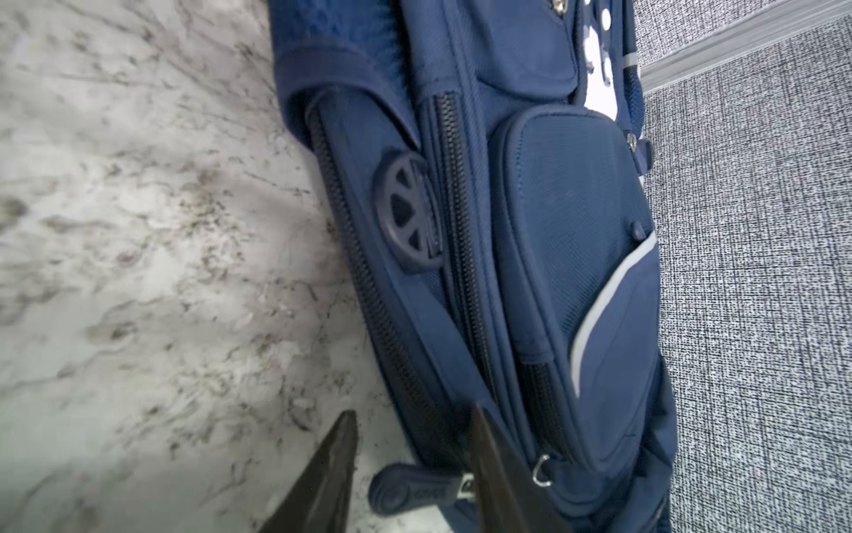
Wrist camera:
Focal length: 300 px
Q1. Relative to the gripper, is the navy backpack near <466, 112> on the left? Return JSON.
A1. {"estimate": false}

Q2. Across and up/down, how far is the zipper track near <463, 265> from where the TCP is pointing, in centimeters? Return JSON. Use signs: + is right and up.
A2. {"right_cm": 1, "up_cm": 4}

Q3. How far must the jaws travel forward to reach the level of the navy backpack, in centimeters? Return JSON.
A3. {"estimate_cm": 4}

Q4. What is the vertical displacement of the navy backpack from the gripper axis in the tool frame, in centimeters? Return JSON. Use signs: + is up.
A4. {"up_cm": 9}

